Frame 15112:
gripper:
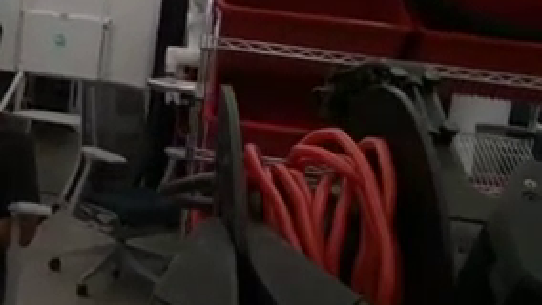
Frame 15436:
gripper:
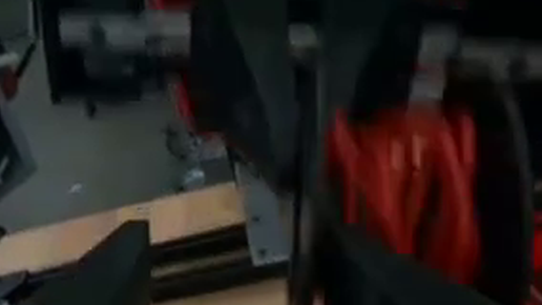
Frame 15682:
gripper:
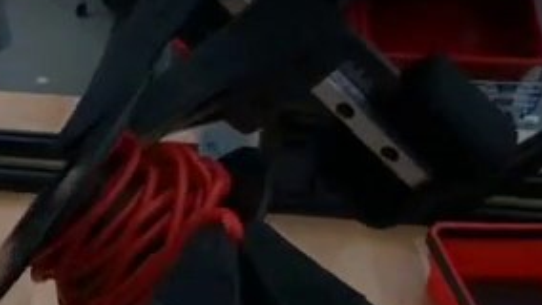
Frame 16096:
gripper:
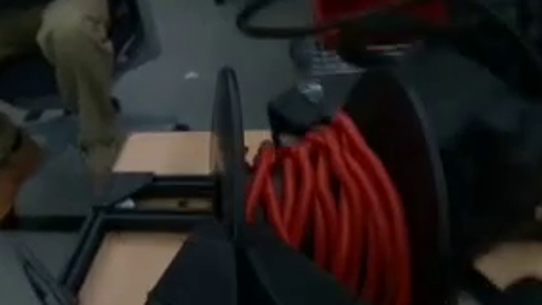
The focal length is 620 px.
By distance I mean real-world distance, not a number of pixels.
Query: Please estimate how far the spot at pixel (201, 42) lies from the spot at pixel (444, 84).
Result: About 252 cm.
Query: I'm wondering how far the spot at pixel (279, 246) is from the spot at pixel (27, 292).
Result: About 171 cm.
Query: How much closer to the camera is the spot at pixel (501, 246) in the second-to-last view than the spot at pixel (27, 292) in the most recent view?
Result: 112 cm.
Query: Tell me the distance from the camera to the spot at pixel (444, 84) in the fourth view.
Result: About 24 cm.
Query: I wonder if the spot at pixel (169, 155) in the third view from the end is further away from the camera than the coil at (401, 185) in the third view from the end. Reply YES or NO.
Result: YES.
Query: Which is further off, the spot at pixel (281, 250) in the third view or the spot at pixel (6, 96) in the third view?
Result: The spot at pixel (6, 96) in the third view.
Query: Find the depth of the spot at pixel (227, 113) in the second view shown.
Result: About 19 cm.
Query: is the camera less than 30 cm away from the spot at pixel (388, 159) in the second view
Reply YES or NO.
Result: YES.
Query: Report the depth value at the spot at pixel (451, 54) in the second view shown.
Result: About 21 cm.
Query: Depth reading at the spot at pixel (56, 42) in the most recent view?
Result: About 140 cm.
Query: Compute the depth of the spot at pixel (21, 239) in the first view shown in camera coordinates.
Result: About 173 cm.
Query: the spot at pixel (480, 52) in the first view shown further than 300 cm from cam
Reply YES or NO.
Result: NO.
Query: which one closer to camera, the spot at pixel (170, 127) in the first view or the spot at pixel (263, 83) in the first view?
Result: The spot at pixel (263, 83) in the first view.
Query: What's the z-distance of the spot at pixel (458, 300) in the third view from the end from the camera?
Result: About 8 cm.
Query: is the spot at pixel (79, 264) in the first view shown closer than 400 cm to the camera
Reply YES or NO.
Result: YES.
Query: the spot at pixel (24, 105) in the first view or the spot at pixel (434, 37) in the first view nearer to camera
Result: The spot at pixel (434, 37) in the first view.
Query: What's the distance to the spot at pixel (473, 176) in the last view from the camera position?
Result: About 24 cm.
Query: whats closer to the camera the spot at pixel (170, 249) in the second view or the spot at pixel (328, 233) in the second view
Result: The spot at pixel (328, 233) in the second view.
